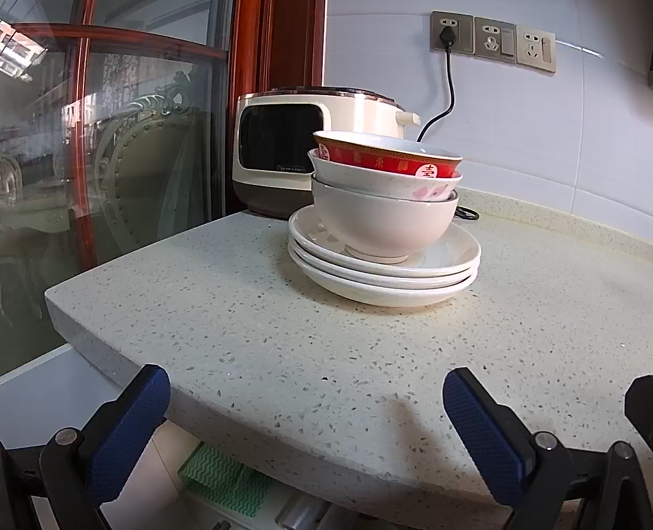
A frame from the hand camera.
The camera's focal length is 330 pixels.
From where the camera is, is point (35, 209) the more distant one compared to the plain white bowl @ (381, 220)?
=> yep
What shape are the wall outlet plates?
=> The outlet plates are roughly square.
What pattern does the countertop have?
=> Small scattered speckles
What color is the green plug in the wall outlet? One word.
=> Black
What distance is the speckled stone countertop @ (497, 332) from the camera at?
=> approximately 18.5 cm
